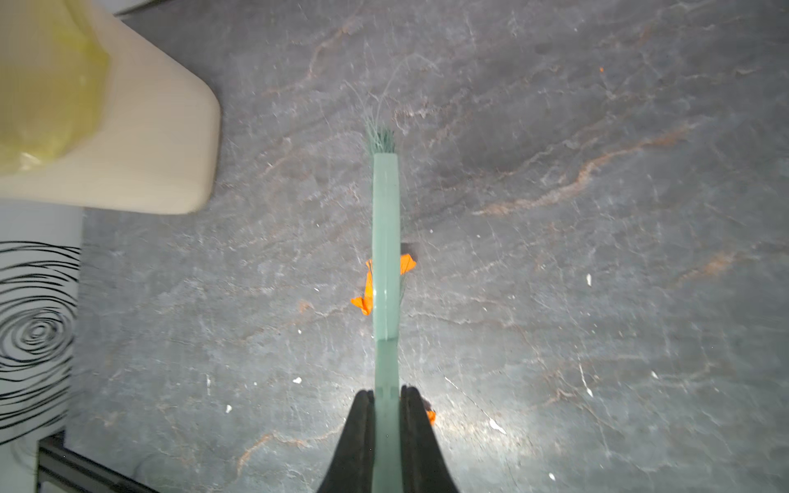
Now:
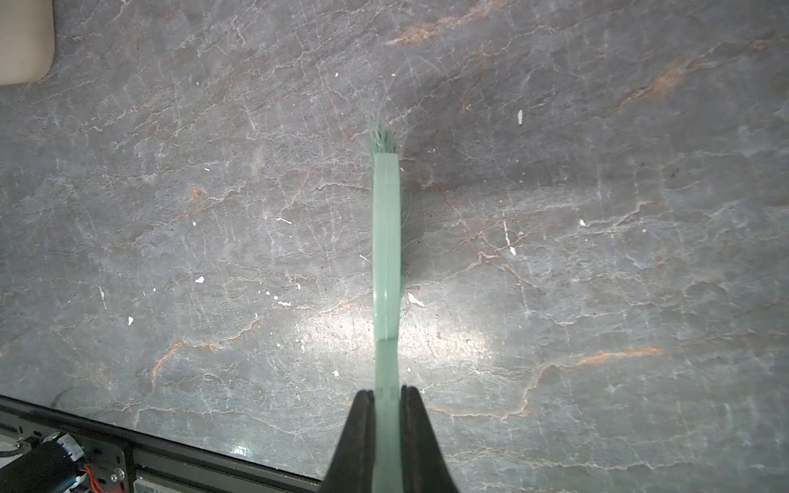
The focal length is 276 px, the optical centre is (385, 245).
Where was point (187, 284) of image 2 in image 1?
[285, 383]
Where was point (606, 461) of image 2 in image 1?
out of view
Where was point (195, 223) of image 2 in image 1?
[300, 331]
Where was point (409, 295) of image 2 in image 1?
[491, 420]
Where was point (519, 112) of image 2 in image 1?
[587, 275]
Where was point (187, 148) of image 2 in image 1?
[302, 271]
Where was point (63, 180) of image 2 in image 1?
[195, 284]
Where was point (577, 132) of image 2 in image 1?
[641, 296]
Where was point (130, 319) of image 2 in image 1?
[228, 407]
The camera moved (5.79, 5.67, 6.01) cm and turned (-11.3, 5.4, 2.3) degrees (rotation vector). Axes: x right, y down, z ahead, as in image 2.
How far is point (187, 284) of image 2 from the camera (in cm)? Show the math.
Same point in image 1: (285, 383)
Lens distortion: small, but non-square pixels can throw off triangulation
Depth: about 28.9 cm
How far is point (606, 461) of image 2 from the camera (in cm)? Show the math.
Same point in image 1: out of view, so can't triangulate
Depth: about 21.1 cm
